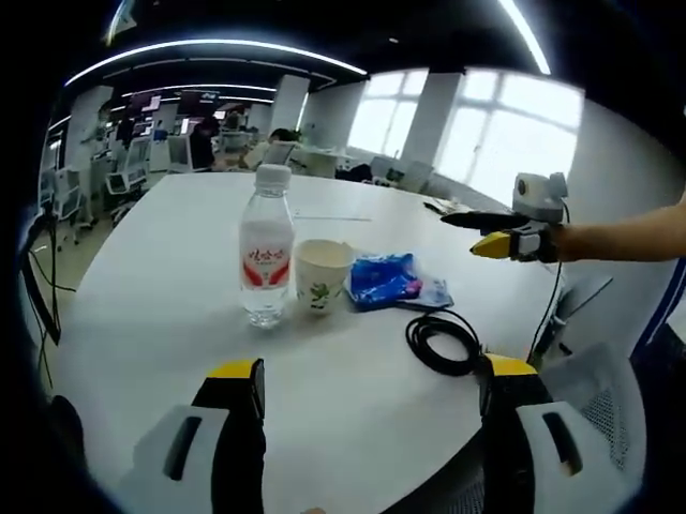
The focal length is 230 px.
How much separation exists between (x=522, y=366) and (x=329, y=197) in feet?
2.71

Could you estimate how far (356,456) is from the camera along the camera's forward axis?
0.470ft

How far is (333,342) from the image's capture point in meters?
0.26

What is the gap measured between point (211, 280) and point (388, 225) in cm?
54.6

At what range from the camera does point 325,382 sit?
8.10 inches

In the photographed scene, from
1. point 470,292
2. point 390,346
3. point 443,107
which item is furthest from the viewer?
point 443,107

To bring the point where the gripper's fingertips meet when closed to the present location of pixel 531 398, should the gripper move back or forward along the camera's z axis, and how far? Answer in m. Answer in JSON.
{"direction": "back", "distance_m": 0.065}

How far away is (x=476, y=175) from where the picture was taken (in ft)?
7.72

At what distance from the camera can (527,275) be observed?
0.71 meters

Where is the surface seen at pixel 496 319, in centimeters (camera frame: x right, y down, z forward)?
(26.5, 11.1, 39.3)

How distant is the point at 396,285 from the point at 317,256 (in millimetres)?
144

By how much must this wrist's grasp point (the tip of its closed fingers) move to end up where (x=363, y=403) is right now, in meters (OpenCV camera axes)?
(0.001, 0.088, 0.072)

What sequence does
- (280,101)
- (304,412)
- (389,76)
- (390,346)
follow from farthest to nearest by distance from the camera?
(280,101) → (389,76) → (390,346) → (304,412)

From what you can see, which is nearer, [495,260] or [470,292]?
[470,292]

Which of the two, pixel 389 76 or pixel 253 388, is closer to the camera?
pixel 253 388

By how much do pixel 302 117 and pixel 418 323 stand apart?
23.710 feet

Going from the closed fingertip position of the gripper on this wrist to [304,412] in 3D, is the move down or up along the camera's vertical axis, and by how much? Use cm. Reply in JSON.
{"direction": "down", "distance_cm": 8.5}

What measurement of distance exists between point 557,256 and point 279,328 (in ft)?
1.27

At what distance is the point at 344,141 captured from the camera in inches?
172.98

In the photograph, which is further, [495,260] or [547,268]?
[547,268]

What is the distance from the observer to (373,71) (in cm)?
336.9

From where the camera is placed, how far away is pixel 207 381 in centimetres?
7.0

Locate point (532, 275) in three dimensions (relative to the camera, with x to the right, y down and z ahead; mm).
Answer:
(674, 45, 737)

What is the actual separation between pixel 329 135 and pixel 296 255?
5.56m

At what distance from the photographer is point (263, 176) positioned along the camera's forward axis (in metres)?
0.17

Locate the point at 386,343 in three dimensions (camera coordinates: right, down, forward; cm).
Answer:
(2.7, 10.1, 27.8)

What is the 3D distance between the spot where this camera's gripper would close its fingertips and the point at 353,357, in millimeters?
135
